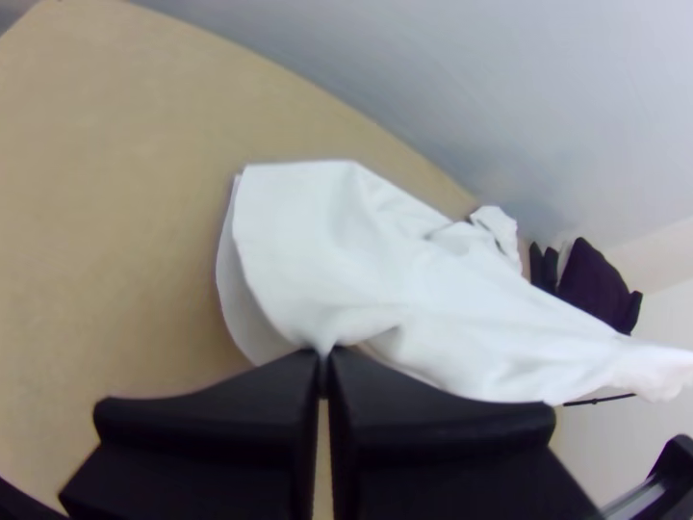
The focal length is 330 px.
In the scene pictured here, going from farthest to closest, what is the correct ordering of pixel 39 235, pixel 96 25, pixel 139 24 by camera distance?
1. pixel 139 24
2. pixel 96 25
3. pixel 39 235

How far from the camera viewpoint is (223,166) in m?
0.26

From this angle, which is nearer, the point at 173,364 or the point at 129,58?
the point at 173,364

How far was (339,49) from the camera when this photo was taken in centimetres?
43.6

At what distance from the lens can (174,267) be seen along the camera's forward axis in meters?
0.21

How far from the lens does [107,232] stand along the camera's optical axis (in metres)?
0.18

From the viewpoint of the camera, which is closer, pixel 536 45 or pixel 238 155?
pixel 238 155

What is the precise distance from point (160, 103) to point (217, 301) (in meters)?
0.18

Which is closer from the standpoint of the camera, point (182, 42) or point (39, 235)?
point (39, 235)

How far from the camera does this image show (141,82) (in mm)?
221

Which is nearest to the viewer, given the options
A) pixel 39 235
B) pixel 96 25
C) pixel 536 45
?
pixel 39 235

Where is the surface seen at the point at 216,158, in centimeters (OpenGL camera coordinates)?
(-10.8, 8.6, -25.5)

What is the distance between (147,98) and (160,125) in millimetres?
33

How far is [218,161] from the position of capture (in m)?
0.25

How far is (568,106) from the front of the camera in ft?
1.55

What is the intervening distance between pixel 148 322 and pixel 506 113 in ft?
2.05

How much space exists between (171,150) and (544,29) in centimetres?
53.0

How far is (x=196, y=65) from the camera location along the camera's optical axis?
26.4 cm

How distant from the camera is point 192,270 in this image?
8.55 inches

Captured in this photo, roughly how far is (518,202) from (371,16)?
595 mm

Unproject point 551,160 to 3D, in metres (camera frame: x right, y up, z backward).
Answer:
(0.459, 0.220, -0.612)

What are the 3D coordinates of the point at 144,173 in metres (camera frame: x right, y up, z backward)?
(-0.150, 0.066, -0.210)

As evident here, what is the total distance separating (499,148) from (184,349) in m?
0.66
